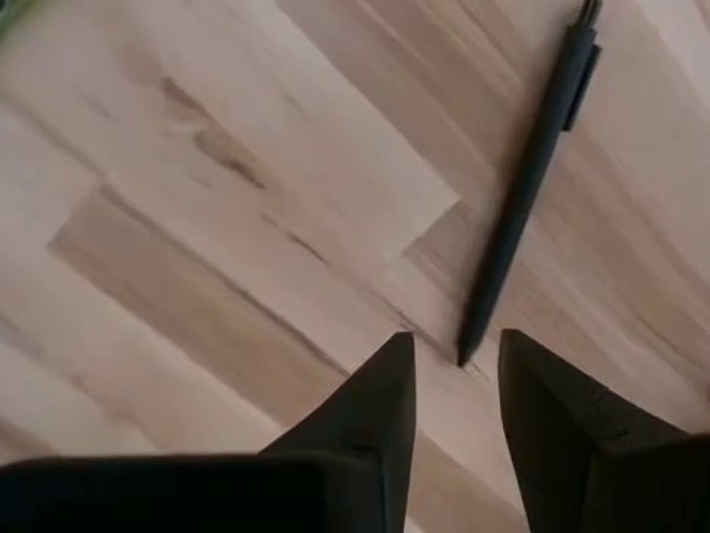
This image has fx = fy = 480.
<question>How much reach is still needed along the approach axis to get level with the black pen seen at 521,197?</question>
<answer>Approx. 7.8 cm.</answer>
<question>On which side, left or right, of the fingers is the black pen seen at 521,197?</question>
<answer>Right.</answer>
